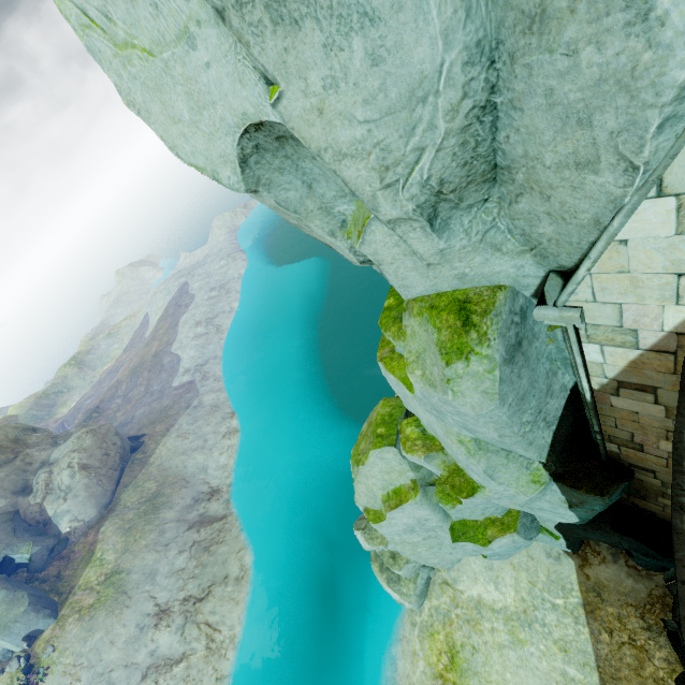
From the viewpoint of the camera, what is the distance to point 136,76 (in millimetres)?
3648

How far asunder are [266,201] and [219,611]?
83.5ft

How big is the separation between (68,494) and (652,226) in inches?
1333

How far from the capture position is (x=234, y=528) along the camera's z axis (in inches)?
977

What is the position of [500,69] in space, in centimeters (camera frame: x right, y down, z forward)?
(107, -185, 233)

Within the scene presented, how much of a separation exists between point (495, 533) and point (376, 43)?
1264 cm

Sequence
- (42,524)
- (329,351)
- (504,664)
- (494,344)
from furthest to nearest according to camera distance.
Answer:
1. (329,351)
2. (42,524)
3. (504,664)
4. (494,344)

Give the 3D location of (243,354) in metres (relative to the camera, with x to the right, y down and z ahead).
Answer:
(-11.63, 1.44, 40.22)

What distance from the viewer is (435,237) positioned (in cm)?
389

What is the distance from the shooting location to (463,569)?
46.3ft

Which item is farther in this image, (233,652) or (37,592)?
(37,592)

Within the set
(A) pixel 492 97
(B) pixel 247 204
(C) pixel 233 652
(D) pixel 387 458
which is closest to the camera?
(A) pixel 492 97

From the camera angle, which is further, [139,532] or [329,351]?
[329,351]

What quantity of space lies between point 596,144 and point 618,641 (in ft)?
49.0

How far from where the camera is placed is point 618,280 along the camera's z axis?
3.04 meters

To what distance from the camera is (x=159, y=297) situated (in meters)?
56.4

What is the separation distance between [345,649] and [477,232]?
23.9m

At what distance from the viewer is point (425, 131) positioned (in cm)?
274

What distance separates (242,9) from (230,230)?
68600mm

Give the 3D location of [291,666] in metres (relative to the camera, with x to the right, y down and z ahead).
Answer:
(-2.96, 18.77, 19.92)

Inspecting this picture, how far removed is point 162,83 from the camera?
138 inches

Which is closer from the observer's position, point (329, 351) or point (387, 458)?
point (387, 458)

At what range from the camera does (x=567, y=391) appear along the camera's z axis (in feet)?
19.9
